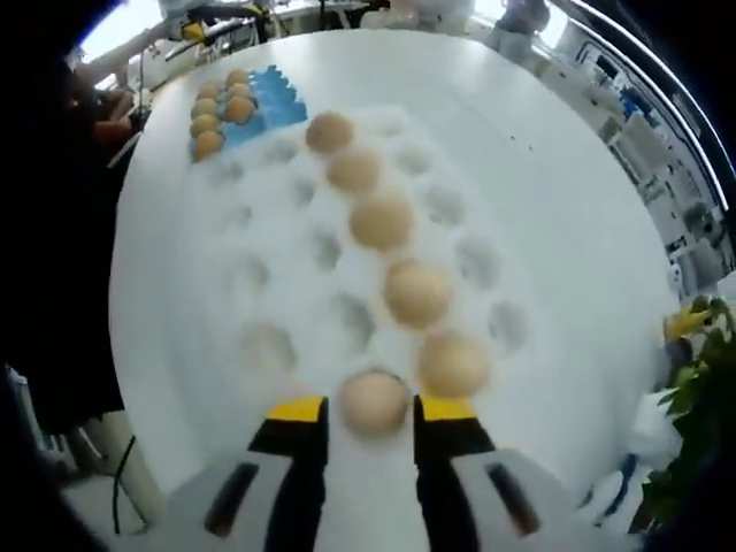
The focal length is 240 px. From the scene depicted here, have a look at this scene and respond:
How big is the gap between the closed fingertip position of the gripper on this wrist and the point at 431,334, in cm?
3.7

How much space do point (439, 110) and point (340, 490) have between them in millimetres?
426

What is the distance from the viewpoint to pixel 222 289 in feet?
0.473

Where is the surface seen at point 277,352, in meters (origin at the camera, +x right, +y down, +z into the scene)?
(-0.058, 0.043, 0.137)

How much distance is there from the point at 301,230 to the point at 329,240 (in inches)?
0.84

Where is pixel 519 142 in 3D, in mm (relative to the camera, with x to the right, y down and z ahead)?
(220, -210, 264)

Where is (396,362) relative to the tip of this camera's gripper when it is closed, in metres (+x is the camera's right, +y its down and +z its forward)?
(0.003, -0.009, 0.008)

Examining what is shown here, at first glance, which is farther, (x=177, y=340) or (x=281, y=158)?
(x=281, y=158)

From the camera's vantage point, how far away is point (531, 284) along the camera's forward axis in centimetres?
18.9

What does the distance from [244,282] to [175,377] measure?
10.9 centimetres

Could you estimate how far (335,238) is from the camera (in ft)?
0.512

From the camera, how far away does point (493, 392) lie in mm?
156

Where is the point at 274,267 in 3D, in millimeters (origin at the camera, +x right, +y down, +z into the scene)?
(-63, -10, 149)

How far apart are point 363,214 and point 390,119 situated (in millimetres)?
137

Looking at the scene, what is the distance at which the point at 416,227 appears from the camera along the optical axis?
0.533 ft

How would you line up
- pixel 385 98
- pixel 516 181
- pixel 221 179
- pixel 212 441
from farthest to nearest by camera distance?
pixel 385 98 > pixel 516 181 > pixel 221 179 > pixel 212 441

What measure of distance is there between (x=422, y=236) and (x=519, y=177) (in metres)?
0.189

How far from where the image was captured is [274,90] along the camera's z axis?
0.220 m

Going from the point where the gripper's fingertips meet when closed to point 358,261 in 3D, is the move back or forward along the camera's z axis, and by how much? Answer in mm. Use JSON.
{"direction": "forward", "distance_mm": 24}

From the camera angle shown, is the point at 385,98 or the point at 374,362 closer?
the point at 374,362

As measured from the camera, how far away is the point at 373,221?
153mm

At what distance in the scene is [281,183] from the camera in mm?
168

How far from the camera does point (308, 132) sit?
0.182m

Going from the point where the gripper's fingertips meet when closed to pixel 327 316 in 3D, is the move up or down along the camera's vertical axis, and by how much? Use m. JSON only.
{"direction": "up", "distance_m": 0.035}

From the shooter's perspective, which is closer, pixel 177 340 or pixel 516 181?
pixel 177 340

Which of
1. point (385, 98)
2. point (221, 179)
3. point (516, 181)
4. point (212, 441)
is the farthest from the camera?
point (385, 98)

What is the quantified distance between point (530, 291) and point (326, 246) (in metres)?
0.181
